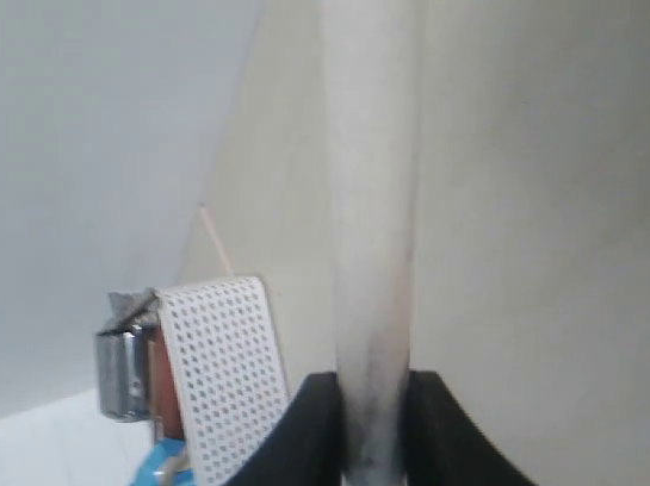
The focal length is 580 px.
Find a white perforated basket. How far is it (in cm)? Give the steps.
Position in the image: (216, 322)
Opposite edges: (178, 396), (283, 373)
Size in pixels = √((283 - 178)² + (396 - 373)²) = 107 px
Actual size ≈ 9.1 cm
Distance = focal length × actual size / size in pixels = 580 × 9.1 / 107 = 49.3 cm
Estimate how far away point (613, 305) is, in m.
0.239
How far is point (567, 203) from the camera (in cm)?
24.8
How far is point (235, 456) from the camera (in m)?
0.485
